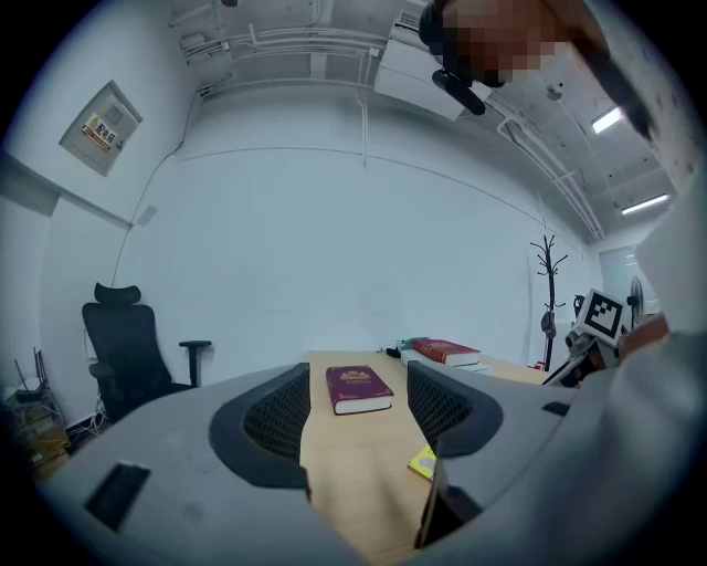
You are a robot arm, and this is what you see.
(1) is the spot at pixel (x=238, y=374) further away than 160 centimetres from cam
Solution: No
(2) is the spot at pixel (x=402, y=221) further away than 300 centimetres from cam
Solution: No
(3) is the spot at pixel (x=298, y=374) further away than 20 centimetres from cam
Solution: No
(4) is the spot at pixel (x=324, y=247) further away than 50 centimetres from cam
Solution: Yes
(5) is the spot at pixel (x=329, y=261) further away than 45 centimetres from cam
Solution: Yes
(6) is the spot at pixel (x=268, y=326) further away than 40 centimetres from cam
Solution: Yes
